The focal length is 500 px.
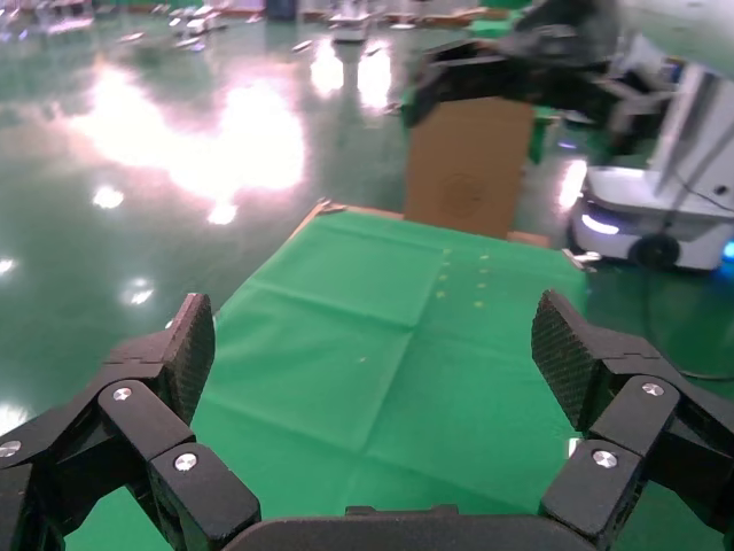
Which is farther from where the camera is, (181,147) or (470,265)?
(181,147)

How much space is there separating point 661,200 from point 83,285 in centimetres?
259.1

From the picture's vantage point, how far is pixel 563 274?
40.67 inches

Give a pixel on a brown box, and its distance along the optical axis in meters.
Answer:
(468, 167), 1.821 meters

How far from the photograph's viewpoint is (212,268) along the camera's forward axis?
235.8cm

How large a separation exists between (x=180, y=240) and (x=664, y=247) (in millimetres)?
2287

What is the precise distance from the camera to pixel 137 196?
2.85 meters

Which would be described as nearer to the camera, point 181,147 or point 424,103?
point 424,103

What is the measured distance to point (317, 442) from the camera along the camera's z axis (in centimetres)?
65.4

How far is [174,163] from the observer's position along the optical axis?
324.5 centimetres

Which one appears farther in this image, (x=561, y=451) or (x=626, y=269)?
(x=626, y=269)

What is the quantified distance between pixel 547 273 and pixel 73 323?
1836 millimetres

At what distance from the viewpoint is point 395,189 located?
3.21 meters

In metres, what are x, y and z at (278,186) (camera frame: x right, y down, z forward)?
(-0.560, -0.557, 3.110)

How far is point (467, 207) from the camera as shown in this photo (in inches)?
75.06

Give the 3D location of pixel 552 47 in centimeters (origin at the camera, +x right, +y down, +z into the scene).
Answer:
(12.0, -14.9, 33.2)

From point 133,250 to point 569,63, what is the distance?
8.063 ft

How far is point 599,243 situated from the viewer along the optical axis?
2.33m
